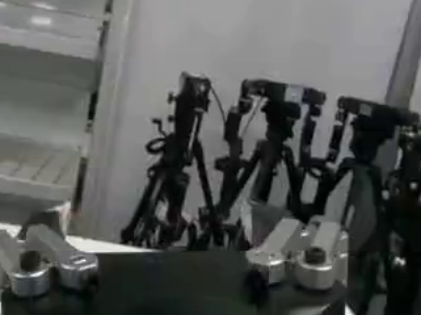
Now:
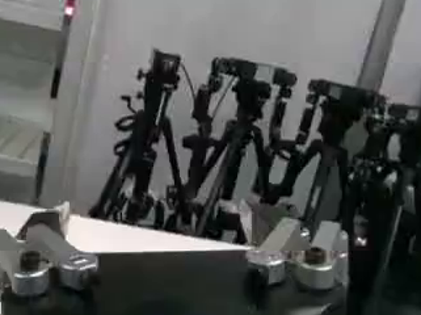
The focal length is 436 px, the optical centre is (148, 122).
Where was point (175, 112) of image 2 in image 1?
[206, 134]
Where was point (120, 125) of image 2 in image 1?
[150, 147]
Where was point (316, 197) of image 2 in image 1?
[350, 216]
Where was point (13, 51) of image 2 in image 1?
[45, 79]
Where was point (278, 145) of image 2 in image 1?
[309, 163]
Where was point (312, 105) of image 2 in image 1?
[342, 123]
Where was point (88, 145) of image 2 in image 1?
[118, 167]
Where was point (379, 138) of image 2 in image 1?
[414, 155]
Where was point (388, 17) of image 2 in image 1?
[415, 32]
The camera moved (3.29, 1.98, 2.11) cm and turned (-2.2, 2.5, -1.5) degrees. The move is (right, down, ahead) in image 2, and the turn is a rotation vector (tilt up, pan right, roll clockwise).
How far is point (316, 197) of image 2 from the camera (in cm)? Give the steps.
In image 1: (350, 216)
Lens distortion: small
With the camera's turn undone = (350, 216) rotated by (2.2, -2.5, 1.5) degrees = (324, 202)
Disparity in x = 324 - 316 = 8 px, too small to triangulate
Estimated depth ~ 120.7 cm
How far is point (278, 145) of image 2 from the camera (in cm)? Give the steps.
In image 1: (309, 163)
Lens distortion: small
With the camera's turn undone = (309, 163) rotated by (2.2, -2.5, 1.5) degrees = (286, 150)
Disparity in x = 286 - 278 = 8 px, too small to triangulate
Estimated depth ~ 134.4 cm
